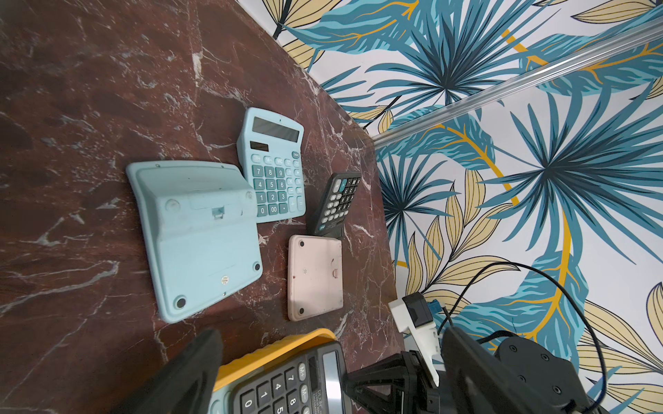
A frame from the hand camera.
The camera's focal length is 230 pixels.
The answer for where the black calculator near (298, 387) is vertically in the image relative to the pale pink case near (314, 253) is down.
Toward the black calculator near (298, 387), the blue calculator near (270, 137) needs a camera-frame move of 2.1 inches to the right, 11.4 inches down and 3.4 inches back.
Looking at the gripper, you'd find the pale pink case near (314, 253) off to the left in this shot.
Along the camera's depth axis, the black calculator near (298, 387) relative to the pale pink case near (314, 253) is closer.
